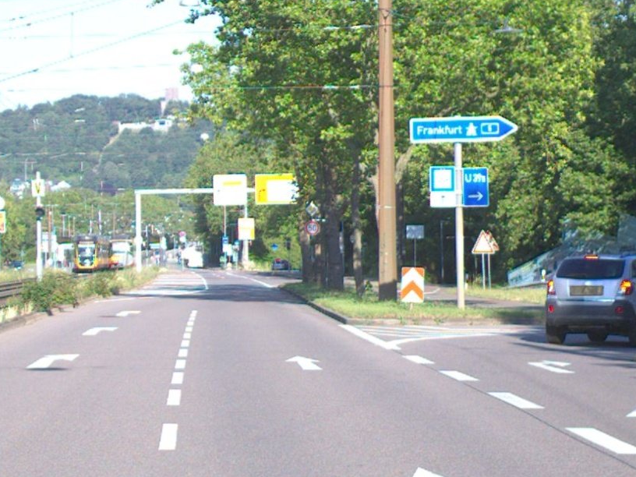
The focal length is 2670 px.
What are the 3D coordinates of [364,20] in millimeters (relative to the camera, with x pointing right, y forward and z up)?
(1311, 75948, 6147)

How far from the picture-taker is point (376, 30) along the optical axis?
75114mm

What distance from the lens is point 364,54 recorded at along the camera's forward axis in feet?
258

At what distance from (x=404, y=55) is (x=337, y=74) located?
6.62m

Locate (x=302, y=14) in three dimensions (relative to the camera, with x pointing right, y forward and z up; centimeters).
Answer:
(-47, 7836, 652)

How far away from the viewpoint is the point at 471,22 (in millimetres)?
75408

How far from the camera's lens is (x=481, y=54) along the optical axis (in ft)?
245

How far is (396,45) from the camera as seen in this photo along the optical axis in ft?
247

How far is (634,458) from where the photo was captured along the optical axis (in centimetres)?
1994

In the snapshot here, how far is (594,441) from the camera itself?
71.4 feet

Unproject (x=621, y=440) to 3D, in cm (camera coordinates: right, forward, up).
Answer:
(250, 2194, -165)

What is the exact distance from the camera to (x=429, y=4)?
76809mm

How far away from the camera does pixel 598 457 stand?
19.9 m
